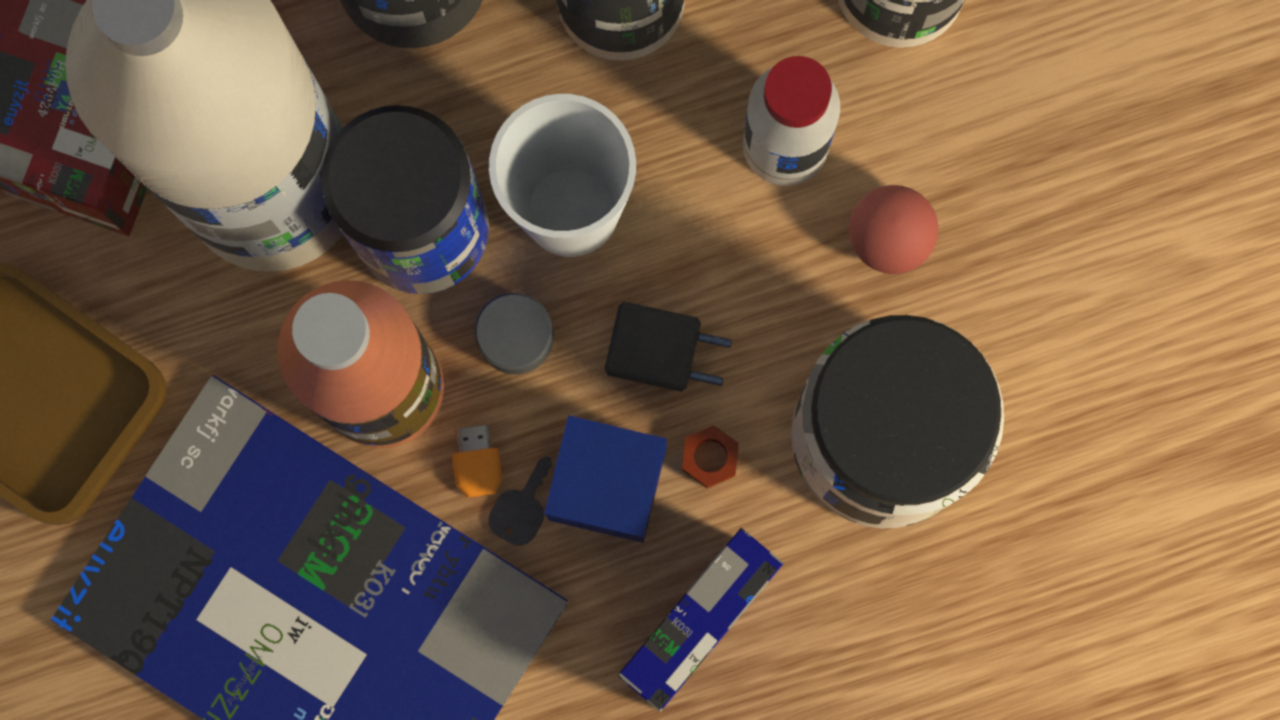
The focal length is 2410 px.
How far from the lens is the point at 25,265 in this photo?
1.18 metres

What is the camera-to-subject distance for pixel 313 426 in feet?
3.82

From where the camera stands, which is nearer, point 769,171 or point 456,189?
point 456,189

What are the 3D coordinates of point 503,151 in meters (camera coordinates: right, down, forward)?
(-0.062, -0.094, 1.090)

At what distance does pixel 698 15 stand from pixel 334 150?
224 millimetres

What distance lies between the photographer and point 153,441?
1.17m

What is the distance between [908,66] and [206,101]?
0.40 metres

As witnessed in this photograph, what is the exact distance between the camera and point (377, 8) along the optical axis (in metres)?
1.12

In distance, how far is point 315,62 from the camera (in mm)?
1190

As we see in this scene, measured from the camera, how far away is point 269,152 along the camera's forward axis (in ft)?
3.21

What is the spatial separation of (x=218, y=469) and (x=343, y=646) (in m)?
0.10

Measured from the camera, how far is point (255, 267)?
1166 millimetres

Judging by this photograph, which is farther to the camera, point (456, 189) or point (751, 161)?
point (751, 161)

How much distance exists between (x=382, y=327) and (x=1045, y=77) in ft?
1.23

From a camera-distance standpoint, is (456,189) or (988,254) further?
(988,254)

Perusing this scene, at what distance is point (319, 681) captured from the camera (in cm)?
113.7

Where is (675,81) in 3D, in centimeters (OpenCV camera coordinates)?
(1.8, -13.7, 118.7)
